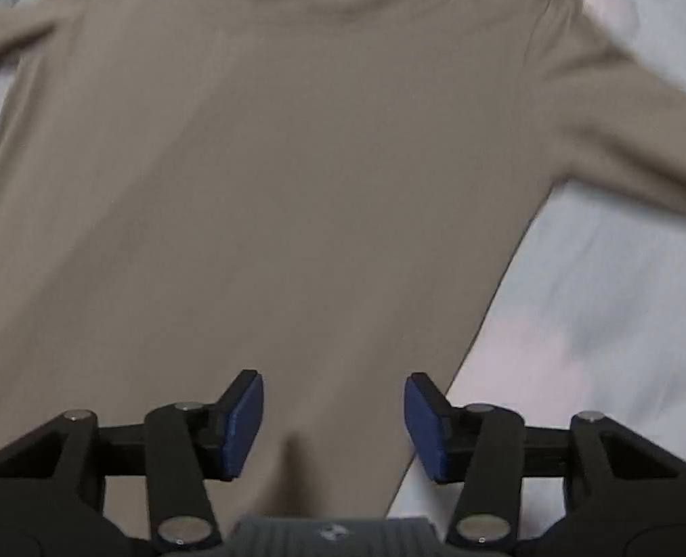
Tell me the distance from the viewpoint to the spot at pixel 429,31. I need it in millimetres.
301 mm
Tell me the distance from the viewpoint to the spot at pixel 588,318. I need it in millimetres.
214 mm
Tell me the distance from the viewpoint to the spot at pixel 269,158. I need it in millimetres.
269 mm
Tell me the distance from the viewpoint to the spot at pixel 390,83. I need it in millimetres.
284 mm
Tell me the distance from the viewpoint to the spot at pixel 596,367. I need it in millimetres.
204 mm
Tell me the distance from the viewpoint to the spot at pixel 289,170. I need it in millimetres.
264 mm
